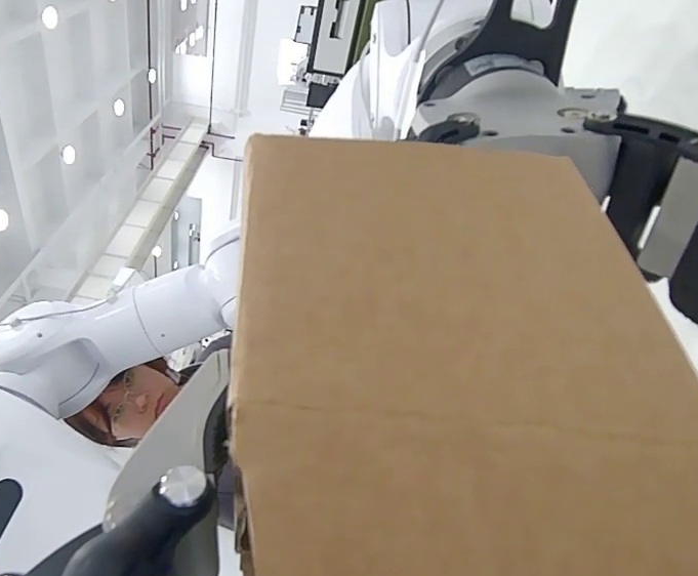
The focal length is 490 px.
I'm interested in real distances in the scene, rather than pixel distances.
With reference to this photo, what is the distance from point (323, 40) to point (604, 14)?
4.867 feet

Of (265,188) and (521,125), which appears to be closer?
(265,188)

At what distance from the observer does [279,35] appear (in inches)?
256.67

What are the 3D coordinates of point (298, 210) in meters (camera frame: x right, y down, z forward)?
(-0.011, -0.017, 0.105)

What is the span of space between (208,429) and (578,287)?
76 mm

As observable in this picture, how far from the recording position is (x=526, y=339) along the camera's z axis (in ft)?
0.289

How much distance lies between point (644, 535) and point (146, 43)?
7765 millimetres

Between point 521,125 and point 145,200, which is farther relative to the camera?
point 145,200

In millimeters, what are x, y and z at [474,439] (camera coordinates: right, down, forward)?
(18, 22, 72)

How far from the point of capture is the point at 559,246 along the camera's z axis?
10.7cm

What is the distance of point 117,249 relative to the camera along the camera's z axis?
19.742 feet

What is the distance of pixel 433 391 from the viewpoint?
77 mm

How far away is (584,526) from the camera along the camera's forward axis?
0.067 m

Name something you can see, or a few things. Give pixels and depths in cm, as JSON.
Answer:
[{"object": "cardboard", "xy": [463, 403], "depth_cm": 7.6}]

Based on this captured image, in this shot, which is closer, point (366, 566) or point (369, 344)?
point (366, 566)

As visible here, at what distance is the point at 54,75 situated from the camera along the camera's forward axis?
4.923 m

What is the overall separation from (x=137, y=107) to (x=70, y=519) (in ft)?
23.861

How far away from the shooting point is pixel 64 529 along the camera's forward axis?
0.354m
